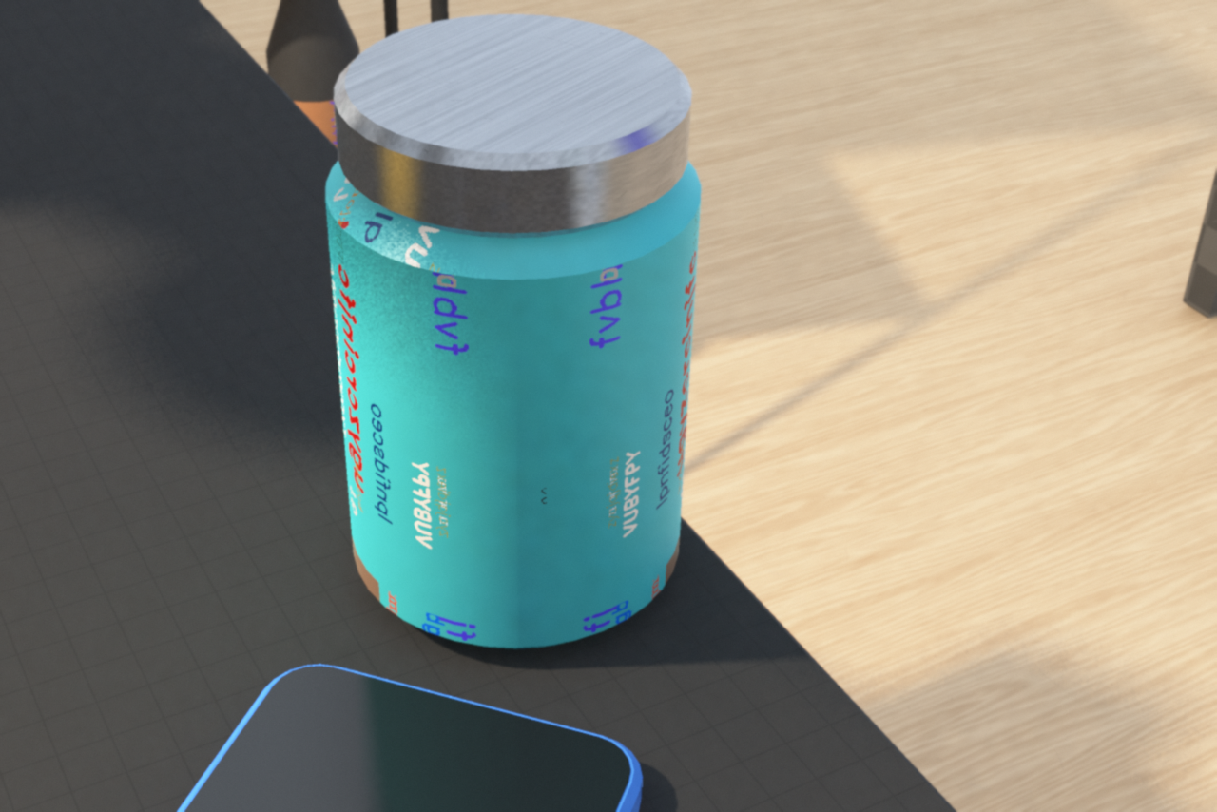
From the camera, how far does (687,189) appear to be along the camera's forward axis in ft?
0.96

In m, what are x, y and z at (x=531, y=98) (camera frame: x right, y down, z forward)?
(-0.013, -0.051, 0.280)

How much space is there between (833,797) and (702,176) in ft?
5.33

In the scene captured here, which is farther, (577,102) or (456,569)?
(456,569)

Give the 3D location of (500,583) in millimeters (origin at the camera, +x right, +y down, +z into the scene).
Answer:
(-20, 32, 308)

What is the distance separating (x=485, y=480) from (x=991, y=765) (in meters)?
0.95

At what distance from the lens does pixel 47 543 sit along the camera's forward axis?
347 mm

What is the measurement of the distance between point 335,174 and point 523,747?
0.10 metres

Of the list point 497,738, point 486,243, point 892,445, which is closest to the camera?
point 486,243

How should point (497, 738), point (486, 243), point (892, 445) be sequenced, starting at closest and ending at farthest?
point (486, 243) < point (497, 738) < point (892, 445)

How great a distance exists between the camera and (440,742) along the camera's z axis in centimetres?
29.3

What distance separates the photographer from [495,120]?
27.3 cm

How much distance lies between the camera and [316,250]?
1.470ft

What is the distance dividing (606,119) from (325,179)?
0.22 m

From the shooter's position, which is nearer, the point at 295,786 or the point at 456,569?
the point at 295,786

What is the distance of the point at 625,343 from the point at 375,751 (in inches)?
3.23

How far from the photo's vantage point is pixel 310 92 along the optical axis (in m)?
1.08

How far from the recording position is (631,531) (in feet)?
1.02

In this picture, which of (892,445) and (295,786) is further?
(892,445)

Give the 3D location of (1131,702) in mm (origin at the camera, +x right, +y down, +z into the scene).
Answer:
(378, 214, 1225)

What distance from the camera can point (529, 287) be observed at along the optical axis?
0.27 meters

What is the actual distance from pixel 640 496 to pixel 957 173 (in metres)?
1.67

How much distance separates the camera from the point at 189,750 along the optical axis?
0.30 meters
